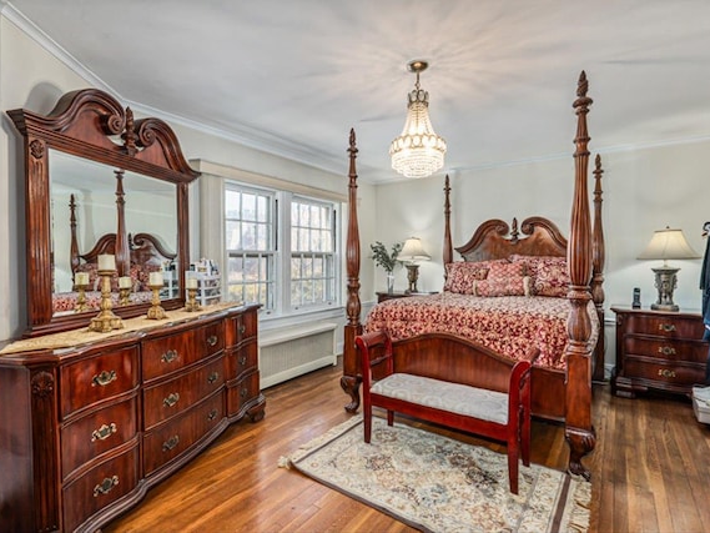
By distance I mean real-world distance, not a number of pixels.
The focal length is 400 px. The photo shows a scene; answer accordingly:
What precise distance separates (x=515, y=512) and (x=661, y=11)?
8.36 feet

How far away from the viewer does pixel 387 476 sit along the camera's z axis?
92.5 inches

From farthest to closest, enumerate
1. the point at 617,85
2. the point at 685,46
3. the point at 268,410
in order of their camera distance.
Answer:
the point at 268,410
the point at 617,85
the point at 685,46

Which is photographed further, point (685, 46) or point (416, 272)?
point (416, 272)

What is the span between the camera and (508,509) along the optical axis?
80.7 inches

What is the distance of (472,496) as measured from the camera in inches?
85.2

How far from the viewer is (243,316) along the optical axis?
306 centimetres

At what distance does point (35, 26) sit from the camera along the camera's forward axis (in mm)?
1968

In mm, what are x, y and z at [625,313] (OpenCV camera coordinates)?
(2497, 438, 3762)

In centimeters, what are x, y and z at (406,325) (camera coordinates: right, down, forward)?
(41, 47, 323)

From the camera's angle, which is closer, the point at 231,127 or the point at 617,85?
the point at 617,85

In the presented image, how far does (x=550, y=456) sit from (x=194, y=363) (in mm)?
2364

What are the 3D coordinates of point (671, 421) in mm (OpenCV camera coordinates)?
(2467, 1206, 3187)

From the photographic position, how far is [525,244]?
4750mm

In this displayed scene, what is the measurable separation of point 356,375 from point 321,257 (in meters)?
2.02

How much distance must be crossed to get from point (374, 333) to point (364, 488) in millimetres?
1110

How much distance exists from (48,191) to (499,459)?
305cm

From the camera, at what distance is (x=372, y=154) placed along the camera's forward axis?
14.8ft

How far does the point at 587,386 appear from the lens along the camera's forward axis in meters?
2.32

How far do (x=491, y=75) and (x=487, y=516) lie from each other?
2.56m

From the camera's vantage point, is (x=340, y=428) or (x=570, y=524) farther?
(x=340, y=428)

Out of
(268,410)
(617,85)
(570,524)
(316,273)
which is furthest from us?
(316,273)

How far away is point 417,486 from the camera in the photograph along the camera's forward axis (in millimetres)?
2257
